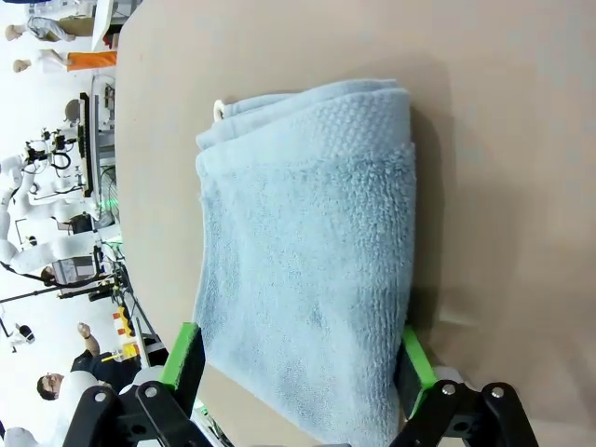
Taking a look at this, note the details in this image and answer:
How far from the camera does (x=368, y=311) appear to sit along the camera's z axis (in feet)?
0.393

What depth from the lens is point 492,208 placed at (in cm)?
10.2

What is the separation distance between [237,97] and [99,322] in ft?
13.459

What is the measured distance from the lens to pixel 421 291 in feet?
0.429

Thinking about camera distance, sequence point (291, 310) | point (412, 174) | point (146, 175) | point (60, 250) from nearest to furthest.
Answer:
point (412, 174), point (291, 310), point (146, 175), point (60, 250)

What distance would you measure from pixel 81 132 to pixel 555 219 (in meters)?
1.782

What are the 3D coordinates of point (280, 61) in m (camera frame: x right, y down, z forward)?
(-0.010, -0.095, 0.174)

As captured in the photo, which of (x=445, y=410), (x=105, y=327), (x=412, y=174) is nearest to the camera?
(x=445, y=410)

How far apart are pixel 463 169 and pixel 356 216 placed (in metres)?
0.042

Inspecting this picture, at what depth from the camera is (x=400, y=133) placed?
0.348 ft

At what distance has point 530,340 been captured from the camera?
0.095 metres

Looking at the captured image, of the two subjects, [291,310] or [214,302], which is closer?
[291,310]

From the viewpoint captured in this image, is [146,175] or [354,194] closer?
[354,194]

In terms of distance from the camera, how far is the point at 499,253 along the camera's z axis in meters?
0.102

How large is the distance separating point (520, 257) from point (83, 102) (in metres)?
1.671

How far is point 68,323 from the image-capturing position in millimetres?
3162

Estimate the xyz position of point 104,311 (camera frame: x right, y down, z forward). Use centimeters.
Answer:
(-230.1, 95.1, 346.1)

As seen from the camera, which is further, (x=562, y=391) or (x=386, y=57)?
(x=386, y=57)

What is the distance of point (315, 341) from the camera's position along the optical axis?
15.2cm

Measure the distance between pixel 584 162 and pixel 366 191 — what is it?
0.240 ft

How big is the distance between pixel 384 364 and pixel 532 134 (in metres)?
0.096

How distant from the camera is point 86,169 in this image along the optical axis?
1.347 m

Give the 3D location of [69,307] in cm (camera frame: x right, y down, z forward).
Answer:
(-265.4, 88.6, 319.5)
